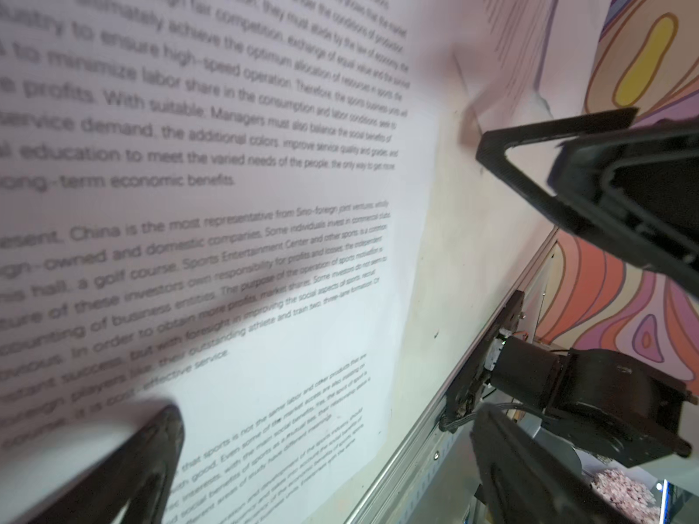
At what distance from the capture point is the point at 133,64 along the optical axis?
0.06m

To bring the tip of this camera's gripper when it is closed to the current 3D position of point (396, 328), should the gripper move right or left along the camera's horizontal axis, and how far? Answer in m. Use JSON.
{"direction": "right", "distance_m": 0.038}

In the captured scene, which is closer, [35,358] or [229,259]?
[35,358]

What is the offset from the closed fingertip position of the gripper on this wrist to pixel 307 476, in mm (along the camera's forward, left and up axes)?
(69, 15, -62)

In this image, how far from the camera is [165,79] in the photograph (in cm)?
6.7

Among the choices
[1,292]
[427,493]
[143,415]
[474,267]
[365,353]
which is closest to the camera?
[1,292]

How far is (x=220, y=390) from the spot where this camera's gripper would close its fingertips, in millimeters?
40

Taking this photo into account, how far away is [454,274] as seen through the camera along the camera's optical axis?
0.24m

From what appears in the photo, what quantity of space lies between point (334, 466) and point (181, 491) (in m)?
0.10

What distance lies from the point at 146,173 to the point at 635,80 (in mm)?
596

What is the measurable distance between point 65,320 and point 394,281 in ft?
0.47

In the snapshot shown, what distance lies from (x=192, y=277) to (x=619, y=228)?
153mm

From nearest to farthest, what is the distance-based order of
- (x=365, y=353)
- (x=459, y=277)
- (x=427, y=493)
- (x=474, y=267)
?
(x=365, y=353), (x=459, y=277), (x=474, y=267), (x=427, y=493)

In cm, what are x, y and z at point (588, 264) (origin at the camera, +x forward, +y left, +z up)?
(56.1, -42.2, -0.4)

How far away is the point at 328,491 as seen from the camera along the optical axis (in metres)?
0.18

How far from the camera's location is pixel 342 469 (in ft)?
0.62

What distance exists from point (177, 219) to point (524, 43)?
25.7 centimetres

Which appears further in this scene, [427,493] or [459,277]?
[427,493]

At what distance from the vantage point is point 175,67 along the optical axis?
68 mm

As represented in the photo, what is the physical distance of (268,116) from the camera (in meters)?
0.09

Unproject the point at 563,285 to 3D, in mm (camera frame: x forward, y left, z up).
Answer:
(607, -410, -42)

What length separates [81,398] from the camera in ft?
0.24

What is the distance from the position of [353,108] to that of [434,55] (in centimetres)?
5.8

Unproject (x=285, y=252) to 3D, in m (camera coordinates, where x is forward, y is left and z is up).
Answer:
(0.109, 0.024, 0.004)

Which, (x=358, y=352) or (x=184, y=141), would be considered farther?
(x=358, y=352)

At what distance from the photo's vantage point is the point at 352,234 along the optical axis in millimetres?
133

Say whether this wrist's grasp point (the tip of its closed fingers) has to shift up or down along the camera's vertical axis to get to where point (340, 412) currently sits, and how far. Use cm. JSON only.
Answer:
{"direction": "down", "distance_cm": 3.1}
